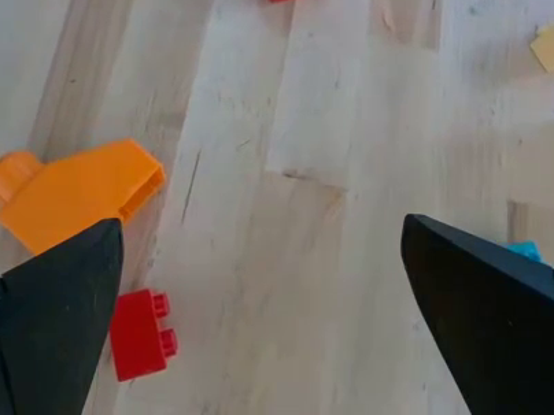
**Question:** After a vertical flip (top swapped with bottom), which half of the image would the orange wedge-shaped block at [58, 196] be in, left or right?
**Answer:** left

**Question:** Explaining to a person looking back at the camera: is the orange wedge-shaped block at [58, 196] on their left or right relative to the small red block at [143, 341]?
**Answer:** right

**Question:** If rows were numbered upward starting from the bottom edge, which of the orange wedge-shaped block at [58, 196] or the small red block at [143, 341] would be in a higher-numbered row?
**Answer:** the orange wedge-shaped block

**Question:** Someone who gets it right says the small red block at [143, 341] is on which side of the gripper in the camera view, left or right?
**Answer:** left

